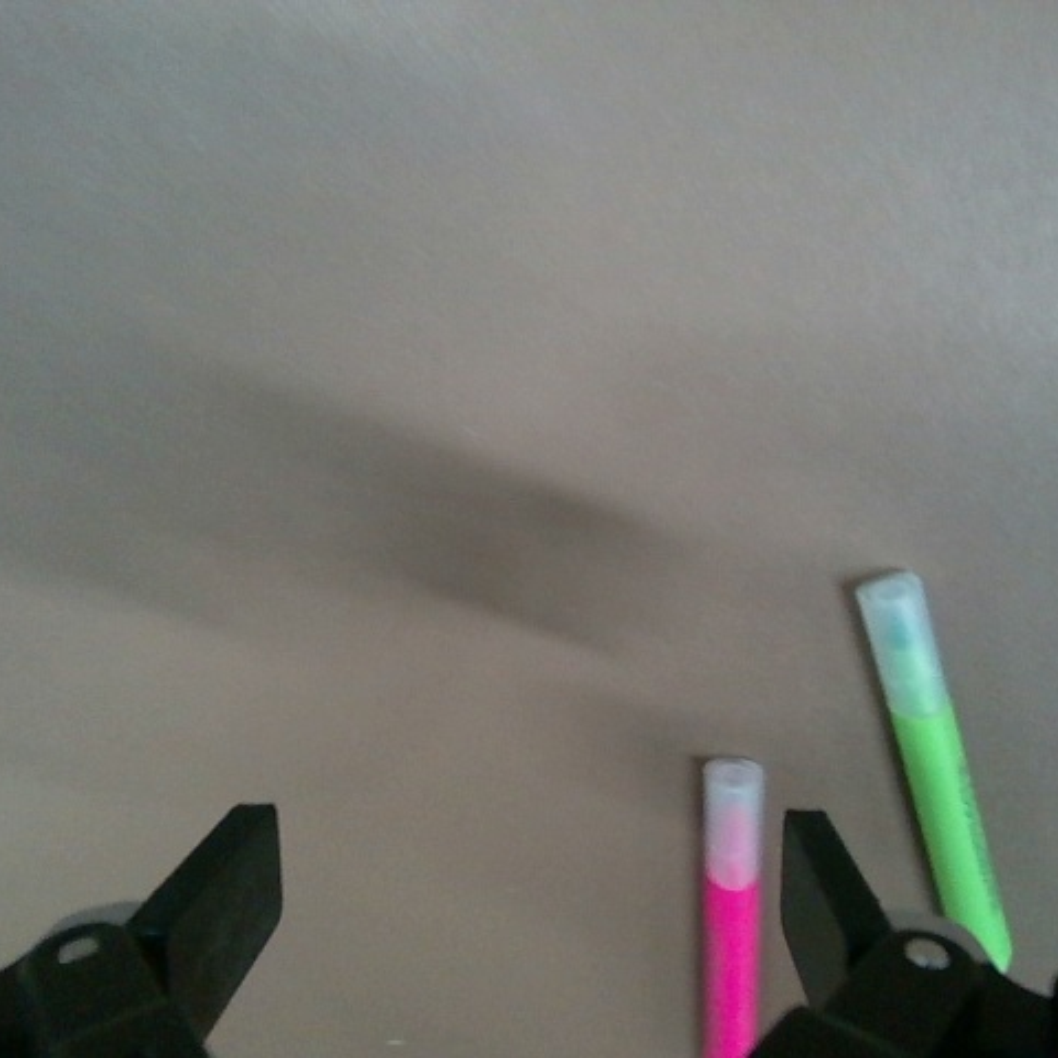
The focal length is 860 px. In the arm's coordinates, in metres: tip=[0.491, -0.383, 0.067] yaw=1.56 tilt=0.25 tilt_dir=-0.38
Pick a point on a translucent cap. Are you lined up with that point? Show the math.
Translucent cap: at (735, 783)
Going straight down, the gripper lands at: (573, 679)
Error right in the image ≈ 0.044 m
Error up in the image ≈ -0.031 m
Image right, in the arm's axes = (cos(yaw), sin(yaw)) = (cos(1.56), sin(1.56)) = (0.011, 1.000)
Image up, in the arm's axes = (-sin(yaw), cos(yaw)) = (-1.000, 0.011)
Move = error right × image right + error up × image up = 0.044 × (0.011, 1.000) + (-0.031) × (-1.000, 0.011) = (0.031, 0.044) m
New position = tip + move = (0.491, -0.383) + (0.031, 0.044) = (0.522, -0.339) m
Length of the move = √(0.031² + 0.044²) = 0.054 m
Lined up (within 0.02 m)? 0.054 ≥ 0.02, so no
